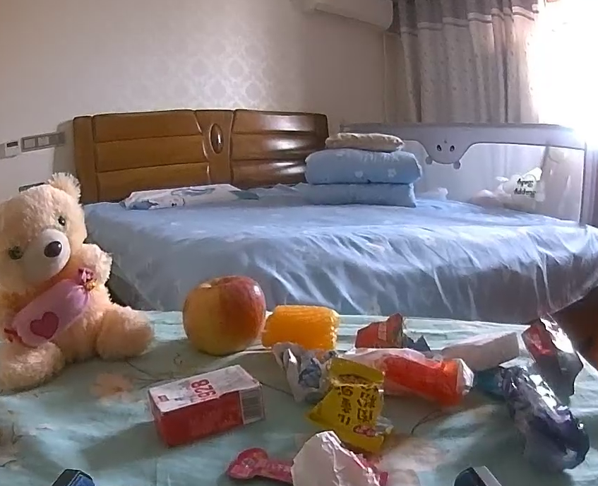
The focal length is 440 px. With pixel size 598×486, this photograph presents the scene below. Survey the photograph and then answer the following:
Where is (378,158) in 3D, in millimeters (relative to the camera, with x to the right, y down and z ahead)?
(352, -386, 1905)

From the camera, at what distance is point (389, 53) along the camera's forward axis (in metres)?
3.428

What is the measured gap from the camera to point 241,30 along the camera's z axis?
273.3 centimetres

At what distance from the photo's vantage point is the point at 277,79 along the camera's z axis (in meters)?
2.927

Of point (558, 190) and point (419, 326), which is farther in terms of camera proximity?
point (558, 190)

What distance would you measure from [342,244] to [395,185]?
124.7 cm

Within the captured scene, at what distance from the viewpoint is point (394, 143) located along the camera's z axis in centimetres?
195.9

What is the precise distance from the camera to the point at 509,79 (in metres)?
2.566

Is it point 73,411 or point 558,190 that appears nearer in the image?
point 73,411

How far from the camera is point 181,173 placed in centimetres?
252.4

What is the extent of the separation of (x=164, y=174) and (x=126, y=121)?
401mm

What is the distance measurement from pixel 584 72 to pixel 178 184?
2695 millimetres

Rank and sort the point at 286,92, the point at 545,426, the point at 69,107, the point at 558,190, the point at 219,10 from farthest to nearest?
the point at 286,92 → the point at 219,10 → the point at 69,107 → the point at 558,190 → the point at 545,426

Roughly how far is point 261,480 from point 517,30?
10.155 ft

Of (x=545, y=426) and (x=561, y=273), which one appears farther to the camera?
(x=561, y=273)

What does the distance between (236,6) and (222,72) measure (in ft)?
1.741

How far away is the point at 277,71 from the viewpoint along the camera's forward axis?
2.918m

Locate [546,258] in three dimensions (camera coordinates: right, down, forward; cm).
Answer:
(71.1, 0.8, 111.4)

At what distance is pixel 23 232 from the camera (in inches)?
14.38

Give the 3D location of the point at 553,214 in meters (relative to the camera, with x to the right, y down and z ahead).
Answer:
(1.208, -0.202, 1.834)

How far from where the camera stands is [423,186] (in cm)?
250.3

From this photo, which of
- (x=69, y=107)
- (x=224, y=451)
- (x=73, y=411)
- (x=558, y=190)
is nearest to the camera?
(x=224, y=451)

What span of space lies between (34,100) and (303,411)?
247.2cm
